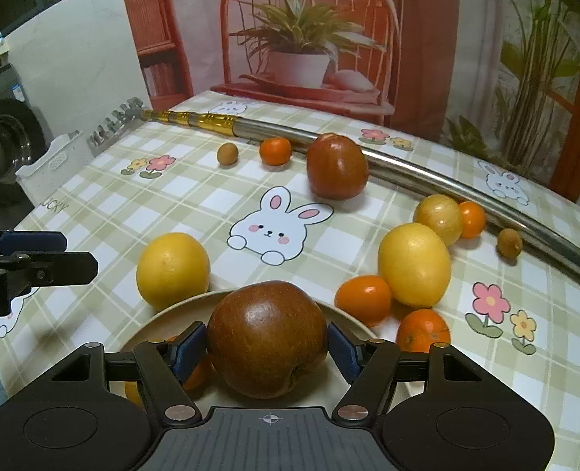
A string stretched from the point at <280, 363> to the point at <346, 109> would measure 609 mm.
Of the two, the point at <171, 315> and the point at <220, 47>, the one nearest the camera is the point at <171, 315>.
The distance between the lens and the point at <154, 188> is 319 mm.
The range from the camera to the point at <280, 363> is 111 mm.
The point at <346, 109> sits 603 mm from the camera.
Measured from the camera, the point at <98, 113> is 1057 mm away.
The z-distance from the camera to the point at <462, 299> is 204 mm.
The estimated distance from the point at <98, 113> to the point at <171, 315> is 1337 mm.
